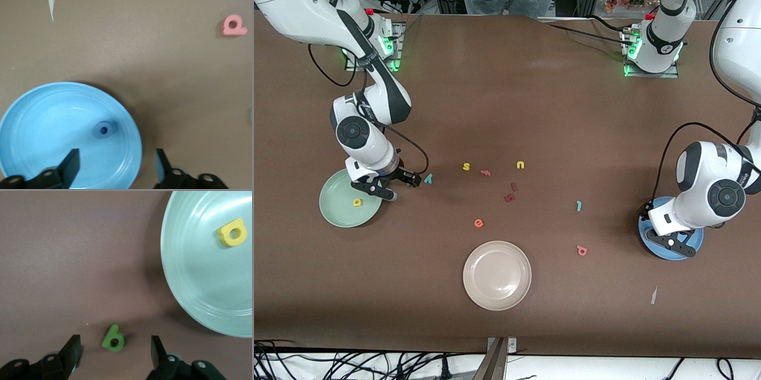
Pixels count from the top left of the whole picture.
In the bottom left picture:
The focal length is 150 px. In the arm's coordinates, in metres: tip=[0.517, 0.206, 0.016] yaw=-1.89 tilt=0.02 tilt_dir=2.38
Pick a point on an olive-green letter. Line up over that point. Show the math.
Olive-green letter: pixel (114, 337)
Spot straight below the gripper: (117, 335)
Gap right in the picture ≈ -0.005 m
Gap up in the picture ≈ -0.004 m
Picture right, in the arm's axes = (cos(yaw), sin(yaw)) = (cos(-1.89), sin(-1.89)) = (-0.314, -0.949)
Picture up, in the arm's axes = (-sin(yaw), cos(yaw)) = (0.949, -0.314)
Move = gap right × picture right + gap up × picture up = -0.005 × (-0.314, -0.949) + (-0.004) × (0.949, -0.314) = (-0.002, 0.006) m
New position = tip + move = (0.517, 0.206) + (-0.002, 0.006) = (0.515, 0.212) m
Distance to move = √((-0.002)² + 0.006²) = 0.006 m
Already lined up (within 0.02 m)? 0.006 < 0.02, so yes
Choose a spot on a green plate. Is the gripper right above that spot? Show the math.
Green plate: pixel (196, 269)
Spot straight below the gripper: (117, 335)
Gap right in the picture ≈ 0.089 m
Gap up in the picture ≈ 0.075 m
Picture right, in the arm's axes = (cos(yaw), sin(yaw)) = (cos(-1.89), sin(-1.89)) = (-0.314, -0.949)
Picture up, in the arm's axes = (-sin(yaw), cos(yaw)) = (0.949, -0.314)
Move = gap right × picture right + gap up × picture up = 0.089 × (-0.314, -0.949) + 0.075 × (0.949, -0.314) = (0.043, -0.108) m
New position = tip + move = (0.517, 0.206) + (0.043, -0.108) = (0.560, 0.098) m
Distance to move = √(0.043² + (-0.108)²) = 0.116 m
Lined up (within 0.02 m)? 0.116 ≥ 0.02, so no
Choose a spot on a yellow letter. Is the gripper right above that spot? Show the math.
Yellow letter: pixel (231, 231)
Spot straight below the gripper: (117, 335)
Gap right in the picture ≈ 0.123 m
Gap up in the picture ≈ 0.114 m
Picture right, in the arm's axes = (cos(yaw), sin(yaw)) = (cos(-1.89), sin(-1.89)) = (-0.314, -0.949)
Picture up, in the arm's axes = (-sin(yaw), cos(yaw)) = (0.949, -0.314)
Move = gap right × picture right + gap up × picture up = 0.123 × (-0.314, -0.949) + 0.114 × (0.949, -0.314) = (0.070, -0.153) m
New position = tip + move = (0.517, 0.206) + (0.070, -0.153) = (0.587, 0.053) m
Distance to move = √(0.070² + (-0.153)²) = 0.168 m
Lined up (within 0.02 m)? 0.168 ≥ 0.02, so no
